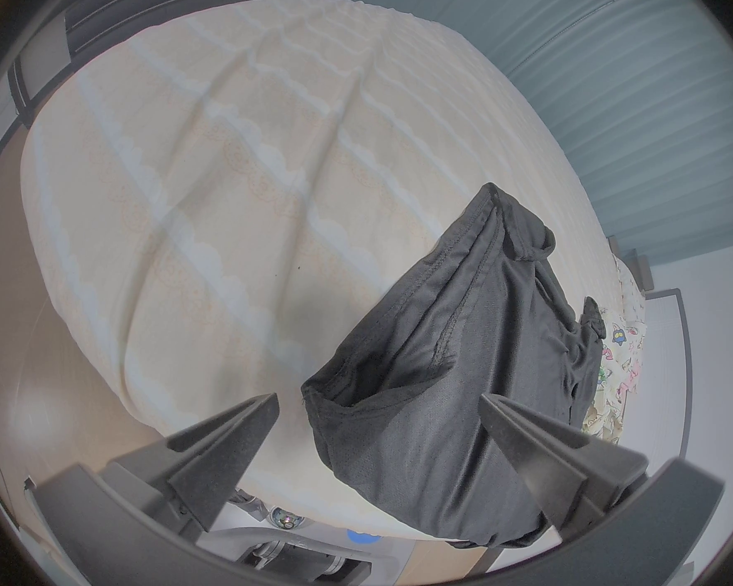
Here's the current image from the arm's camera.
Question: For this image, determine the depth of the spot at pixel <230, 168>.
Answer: 11.5 centimetres

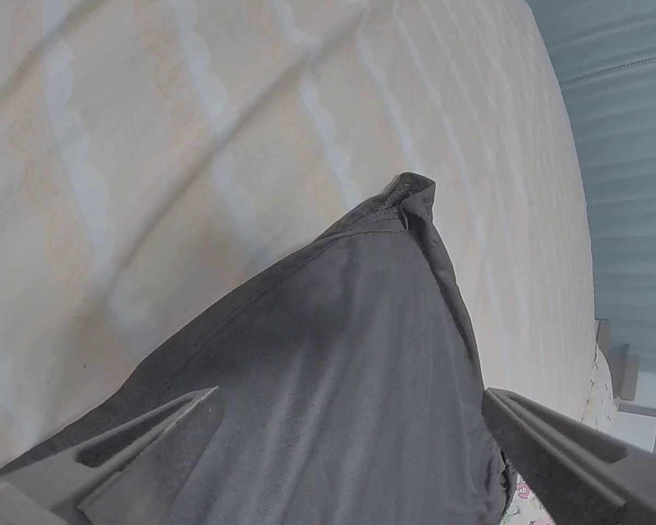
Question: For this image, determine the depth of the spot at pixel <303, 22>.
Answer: 16.5 centimetres

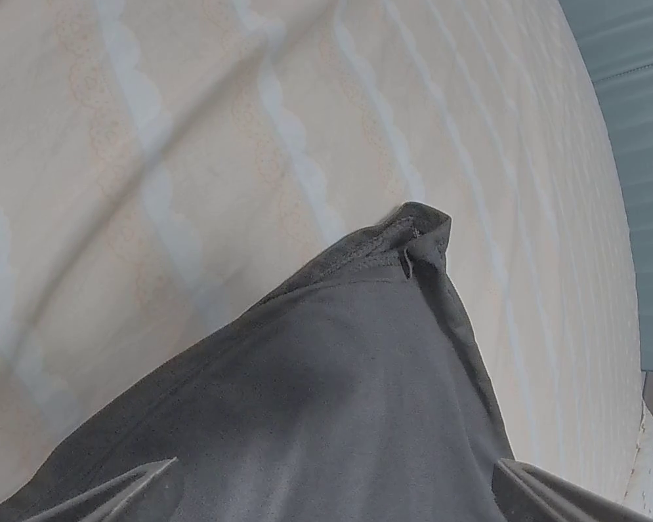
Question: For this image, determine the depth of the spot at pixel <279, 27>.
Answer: 17.6 centimetres

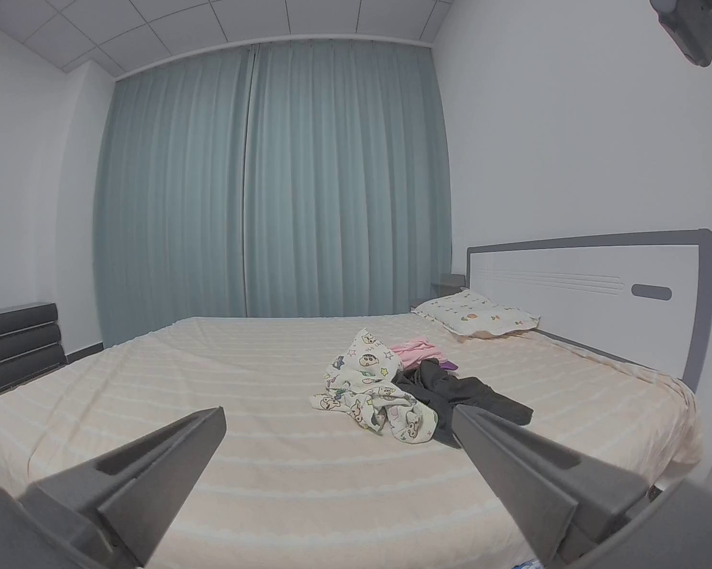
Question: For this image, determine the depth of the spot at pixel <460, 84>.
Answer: 156.3 centimetres

